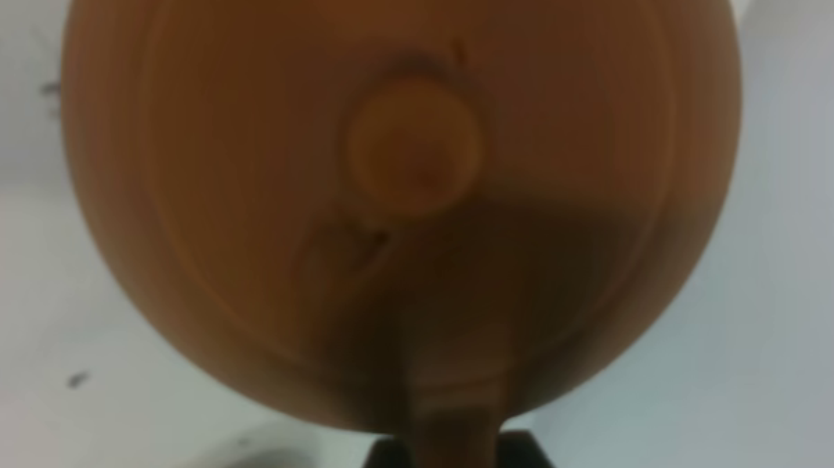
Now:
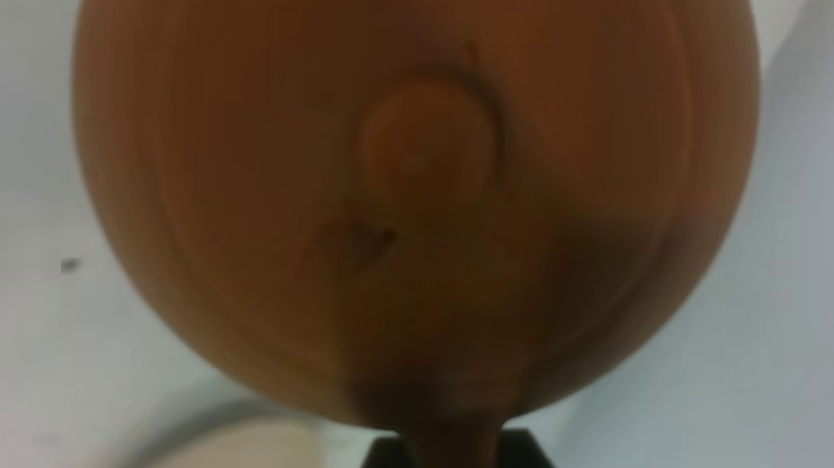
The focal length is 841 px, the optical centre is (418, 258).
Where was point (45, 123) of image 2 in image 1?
[45, 257]
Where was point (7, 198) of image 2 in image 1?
[13, 331]
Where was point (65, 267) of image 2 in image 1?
[73, 383]
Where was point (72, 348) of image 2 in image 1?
[83, 450]
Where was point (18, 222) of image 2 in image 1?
[25, 350]
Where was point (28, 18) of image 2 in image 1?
[24, 168]
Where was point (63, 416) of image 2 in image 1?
out of view
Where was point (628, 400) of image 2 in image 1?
[604, 386]
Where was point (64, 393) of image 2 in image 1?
out of view
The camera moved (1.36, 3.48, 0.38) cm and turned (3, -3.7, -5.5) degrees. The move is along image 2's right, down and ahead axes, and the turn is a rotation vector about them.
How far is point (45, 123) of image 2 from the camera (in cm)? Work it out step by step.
Match in image 1: (45, 257)
Lens distortion: small
Without the rotation = (45, 257) rotated by (-3, 3.7, 5.5) degrees = (108, 268)
Parallax in y = 268 - 123 = 145 px
Pixels from centre = 268 - 258 = 10 px
Depth = (focal length · move down - pixels from centre · move ahead) / parallax = (841 · 3.48 - 10 · 0.38) / 145 = (2926.68 - 3.8) / 145 = 2922.88 / 145 = 20.2 cm
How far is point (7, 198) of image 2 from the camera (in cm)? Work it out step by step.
Match in image 1: (13, 331)
Lens distortion: small
Without the rotation = (13, 331) rotated by (-3, 3.7, 5.5) degrees = (69, 337)
Parallax in y = 337 - 198 = 139 px
Pixels from centre = 337 - 258 = 79 px
Depth = (focal length · move down - pixels from centre · move ahead) / parallax = (841 · 3.48 - 79 · 0.38) / 139 = (2926.68 - 30.02) / 139 = 2896.66 / 139 = 20.8 cm
